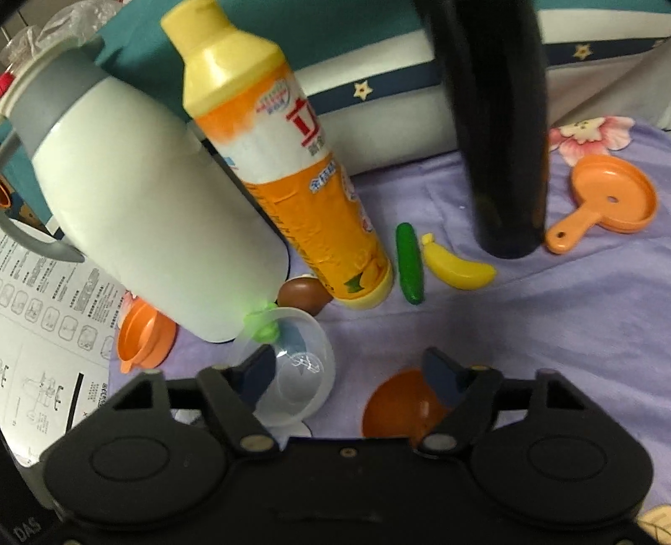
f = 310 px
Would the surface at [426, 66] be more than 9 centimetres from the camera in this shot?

Yes.

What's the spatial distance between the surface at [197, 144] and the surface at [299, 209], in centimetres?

13.0 centimetres.

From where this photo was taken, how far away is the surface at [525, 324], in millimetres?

193 millimetres.

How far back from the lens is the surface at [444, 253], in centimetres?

23.4 centimetres.

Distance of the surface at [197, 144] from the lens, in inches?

8.5 inches.

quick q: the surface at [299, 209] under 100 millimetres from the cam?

No.

